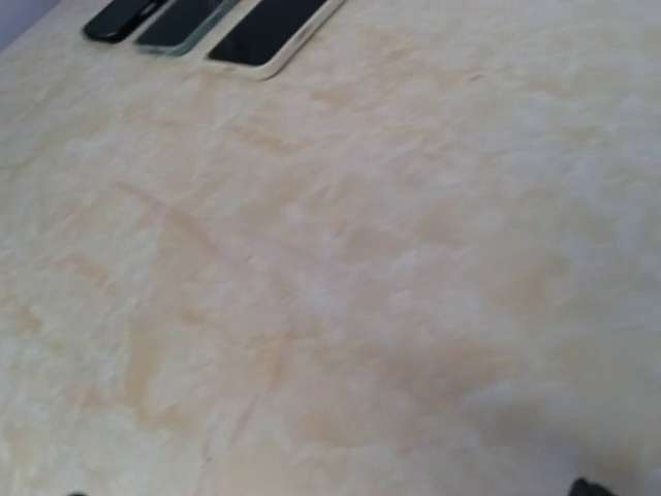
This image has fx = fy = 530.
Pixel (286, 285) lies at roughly 285 millimeters from the camera.
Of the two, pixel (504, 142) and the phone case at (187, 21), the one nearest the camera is pixel (504, 142).
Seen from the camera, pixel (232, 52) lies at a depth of 408 millimeters.
